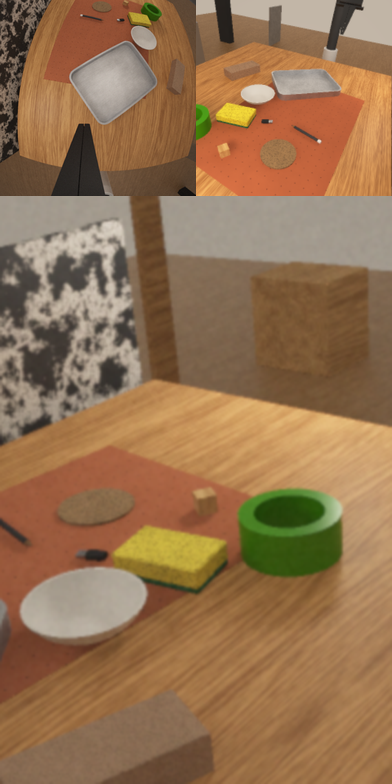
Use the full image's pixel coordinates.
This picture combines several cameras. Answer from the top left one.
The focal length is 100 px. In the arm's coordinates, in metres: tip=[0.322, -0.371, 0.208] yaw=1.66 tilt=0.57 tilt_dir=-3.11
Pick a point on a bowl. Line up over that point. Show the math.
Bowl: pixel (144, 38)
Going straight down, the gripper lands at: (86, 111)
Error right in the image ≈ 0.244 m
Error up in the image ≈ 0.305 m
Image right, in the arm's axes = (cos(yaw), sin(yaw)) = (cos(1.66), sin(1.66)) = (-0.089, 0.996)
Image up, in the arm's axes = (-sin(yaw), cos(yaw)) = (-0.996, -0.089)
Move = error right · image right + error up · image up = 0.244 · (-0.089, 0.996) + 0.305 · (-0.996, -0.089) = (-0.325, 0.216) m
New position = tip + move = (0.322, -0.371) + (-0.325, 0.216) = (-0.003, -0.155) m
Length of the move = √((-0.325)² + 0.216²) = 0.390 m
Lined up before moving (within 0.02 m)? 0.390 ≥ 0.02, so no
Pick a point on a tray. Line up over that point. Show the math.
Tray: pixel (113, 81)
Going straight down, the gripper lands at: (86, 111)
Error right in the image ≈ 0.090 m
Error up in the image ≈ 0.101 m
Image right, in the arm's axes = (cos(yaw), sin(yaw)) = (cos(1.66), sin(1.66)) = (-0.089, 0.996)
Image up, in the arm's axes = (-sin(yaw), cos(yaw)) = (-0.996, -0.089)
Move = error right · image right + error up · image up = 0.090 · (-0.089, 0.996) + 0.101 · (-0.996, -0.089) = (-0.109, 0.081) m
New position = tip + move = (0.322, -0.371) + (-0.109, 0.081) = (0.213, -0.290) m
Length of the move = √((-0.109)² + 0.081²) = 0.136 m
Lined up before moving (within 0.02 m)? 0.136 ≥ 0.02, so no
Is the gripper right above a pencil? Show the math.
Pencil: pixel (91, 17)
Going straight down, the gripper lands at: (86, 111)
Error right in the image ≈ 0.014 m
Error up in the image ≈ 0.391 m
Image right, in the arm's axes = (cos(yaw), sin(yaw)) = (cos(1.66), sin(1.66)) = (-0.089, 0.996)
Image up, in the arm's axes = (-sin(yaw), cos(yaw)) = (-0.996, -0.089)
Move = error right · image right + error up · image up = 0.014 · (-0.089, 0.996) + 0.391 · (-0.996, -0.089) = (-0.391, -0.021) m
New position = tip + move = (0.322, -0.371) + (-0.391, -0.021) = (-0.069, -0.392) m
Length of the move = √((-0.391)² + (-0.021)²) = 0.392 m
Lined up (within 0.02 m)? 0.392 ≥ 0.02, so no
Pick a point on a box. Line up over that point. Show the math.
Box: pixel (176, 77)
Going straight down, the gripper lands at: (86, 111)
Error right in the image ≈ 0.364 m
Error up in the image ≈ 0.127 m
Image right, in the arm's axes = (cos(yaw), sin(yaw)) = (cos(1.66), sin(1.66)) = (-0.089, 0.996)
Image up, in the arm's axes = (-sin(yaw), cos(yaw)) = (-0.996, -0.089)
Move = error right · image right + error up · image up = 0.364 · (-0.089, 0.996) + 0.127 · (-0.996, -0.089) = (-0.159, 0.351) m
New position = tip + move = (0.322, -0.371) + (-0.159, 0.351) = (0.163, -0.020) m
Length of the move = √((-0.159)² + 0.351²) = 0.385 m
Lined up before moving (within 0.02 m)? 0.385 ≥ 0.02, so no
